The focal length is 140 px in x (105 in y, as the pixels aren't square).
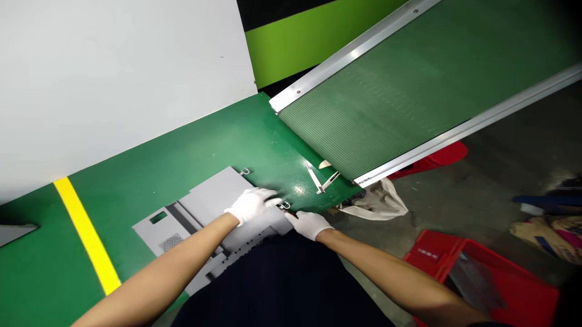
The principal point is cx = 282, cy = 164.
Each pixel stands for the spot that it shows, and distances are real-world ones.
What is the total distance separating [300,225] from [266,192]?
167 mm

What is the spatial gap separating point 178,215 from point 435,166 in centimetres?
146.5

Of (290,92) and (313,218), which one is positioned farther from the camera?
(290,92)

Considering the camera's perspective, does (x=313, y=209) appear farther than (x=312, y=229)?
Yes

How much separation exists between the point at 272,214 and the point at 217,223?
0.646 ft

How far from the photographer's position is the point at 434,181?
142.1cm

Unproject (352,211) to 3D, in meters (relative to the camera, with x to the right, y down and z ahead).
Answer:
(0.347, 0.310, 0.718)

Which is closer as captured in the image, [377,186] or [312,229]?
[312,229]

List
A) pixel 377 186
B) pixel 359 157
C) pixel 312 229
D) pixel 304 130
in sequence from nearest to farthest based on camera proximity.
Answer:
1. pixel 312 229
2. pixel 359 157
3. pixel 304 130
4. pixel 377 186

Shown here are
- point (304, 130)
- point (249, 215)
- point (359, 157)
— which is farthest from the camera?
point (304, 130)

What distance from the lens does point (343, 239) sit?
36.2cm

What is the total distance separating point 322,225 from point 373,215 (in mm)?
440

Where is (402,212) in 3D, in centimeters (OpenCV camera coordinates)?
(62.7, 33.2, 75.7)

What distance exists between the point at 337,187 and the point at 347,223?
955 millimetres

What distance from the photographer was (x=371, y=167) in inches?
17.69

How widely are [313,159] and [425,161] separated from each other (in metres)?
0.912

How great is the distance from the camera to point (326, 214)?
4.105 ft

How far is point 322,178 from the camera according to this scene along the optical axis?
0.563 m

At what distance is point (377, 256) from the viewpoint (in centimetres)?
30.5

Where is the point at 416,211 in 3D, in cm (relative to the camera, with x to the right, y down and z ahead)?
(126.9, 59.3, 136.6)

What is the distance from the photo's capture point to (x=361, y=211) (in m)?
0.699

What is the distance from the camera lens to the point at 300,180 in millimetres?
561

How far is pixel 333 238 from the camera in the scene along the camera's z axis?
1.220ft
